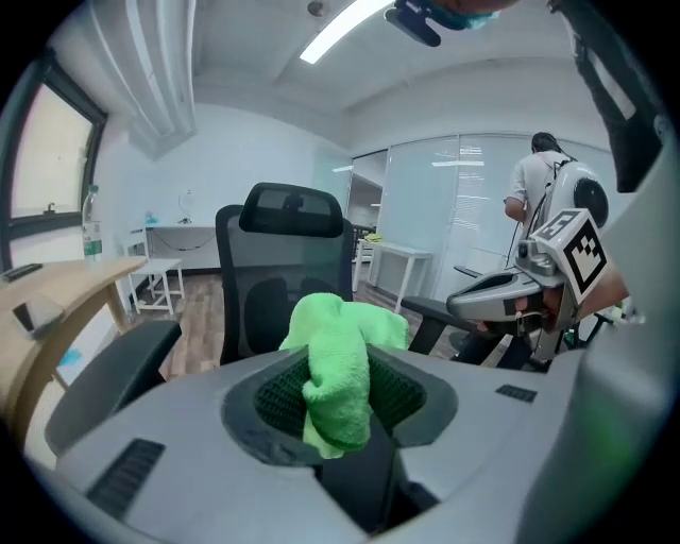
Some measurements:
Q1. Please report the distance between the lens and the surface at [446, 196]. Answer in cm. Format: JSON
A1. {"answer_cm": 178.4}

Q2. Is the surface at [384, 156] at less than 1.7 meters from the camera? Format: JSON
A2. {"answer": false}

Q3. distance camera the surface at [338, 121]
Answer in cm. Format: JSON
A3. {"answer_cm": 256.7}

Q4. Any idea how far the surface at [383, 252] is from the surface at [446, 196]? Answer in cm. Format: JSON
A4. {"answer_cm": 127.7}

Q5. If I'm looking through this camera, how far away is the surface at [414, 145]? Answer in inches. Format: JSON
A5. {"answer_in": 78.0}

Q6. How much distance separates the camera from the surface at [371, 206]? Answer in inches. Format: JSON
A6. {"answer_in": 131.0}

